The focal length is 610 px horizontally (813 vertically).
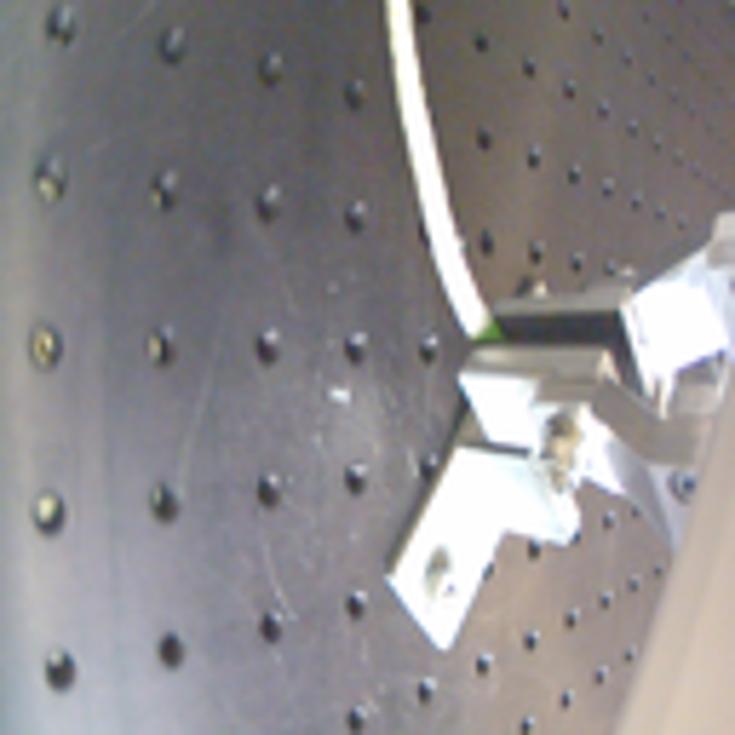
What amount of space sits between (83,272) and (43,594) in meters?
0.049

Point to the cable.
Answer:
(433,175)

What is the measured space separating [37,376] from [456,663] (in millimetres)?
131

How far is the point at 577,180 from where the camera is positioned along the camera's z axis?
213 mm

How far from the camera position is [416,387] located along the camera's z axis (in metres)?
0.164

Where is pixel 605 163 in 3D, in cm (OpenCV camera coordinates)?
(9.6, -6.2, 22.5)

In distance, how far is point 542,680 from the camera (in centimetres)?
20.2

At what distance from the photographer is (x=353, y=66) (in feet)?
0.495

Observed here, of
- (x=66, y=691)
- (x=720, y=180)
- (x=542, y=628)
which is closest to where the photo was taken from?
(x=66, y=691)

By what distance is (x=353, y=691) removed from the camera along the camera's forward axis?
152mm

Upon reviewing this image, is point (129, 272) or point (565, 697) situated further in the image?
point (565, 697)

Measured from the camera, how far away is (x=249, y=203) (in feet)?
0.440

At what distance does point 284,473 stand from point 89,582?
4.8 cm

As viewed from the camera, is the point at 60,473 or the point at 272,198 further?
the point at 272,198

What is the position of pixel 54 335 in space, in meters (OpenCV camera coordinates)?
(-0.060, -0.005, 0.109)

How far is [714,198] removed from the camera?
0.984 feet

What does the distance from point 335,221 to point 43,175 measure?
70 millimetres

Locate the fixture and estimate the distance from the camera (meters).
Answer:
[473, 531], 0.173 meters

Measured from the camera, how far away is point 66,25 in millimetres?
110
